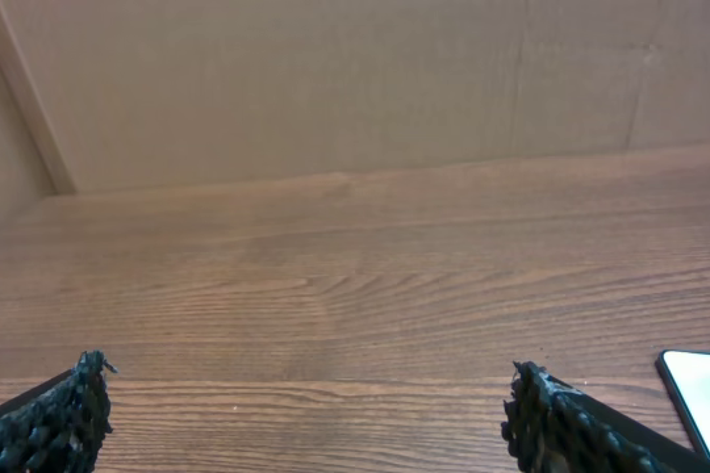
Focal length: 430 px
end effector to the phone axial (cm) ... 12.7
the phone left or right of hand ... right
